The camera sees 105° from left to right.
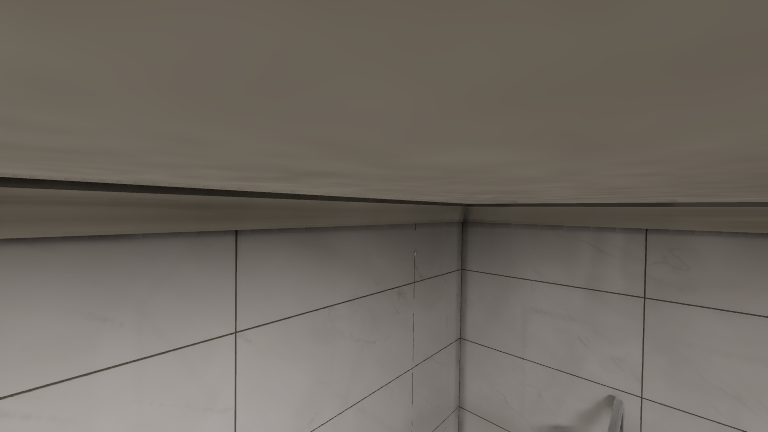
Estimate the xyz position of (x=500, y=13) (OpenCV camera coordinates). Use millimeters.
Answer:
(19, -34, 50)

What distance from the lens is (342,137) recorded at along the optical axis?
0.446 feet

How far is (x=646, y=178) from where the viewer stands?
0.275 meters

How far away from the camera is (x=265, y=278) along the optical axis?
640mm

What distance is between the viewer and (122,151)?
0.178 m

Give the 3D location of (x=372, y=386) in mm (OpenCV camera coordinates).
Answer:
(-34, 511, 892)

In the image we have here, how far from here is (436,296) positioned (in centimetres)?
114.4

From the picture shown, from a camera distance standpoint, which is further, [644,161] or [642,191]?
[642,191]

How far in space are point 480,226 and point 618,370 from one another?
2.057 feet

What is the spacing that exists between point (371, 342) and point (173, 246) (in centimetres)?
59.0

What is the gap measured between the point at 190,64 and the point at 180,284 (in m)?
0.575

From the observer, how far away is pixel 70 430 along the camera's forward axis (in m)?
0.429

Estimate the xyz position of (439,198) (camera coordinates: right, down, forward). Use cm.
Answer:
(14.1, -4.4, 75.5)

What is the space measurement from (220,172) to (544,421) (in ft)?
4.360

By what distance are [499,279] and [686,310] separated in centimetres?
51.9

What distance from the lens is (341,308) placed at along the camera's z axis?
2.616ft

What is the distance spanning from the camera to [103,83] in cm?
8.0

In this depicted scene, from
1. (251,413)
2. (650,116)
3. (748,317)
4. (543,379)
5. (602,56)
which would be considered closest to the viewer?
(602,56)

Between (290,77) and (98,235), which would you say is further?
(98,235)

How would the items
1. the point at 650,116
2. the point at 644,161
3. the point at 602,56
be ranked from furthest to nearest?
1. the point at 644,161
2. the point at 650,116
3. the point at 602,56

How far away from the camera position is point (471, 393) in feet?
4.127

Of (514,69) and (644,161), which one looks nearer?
(514,69)

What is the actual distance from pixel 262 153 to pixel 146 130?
5.8 cm
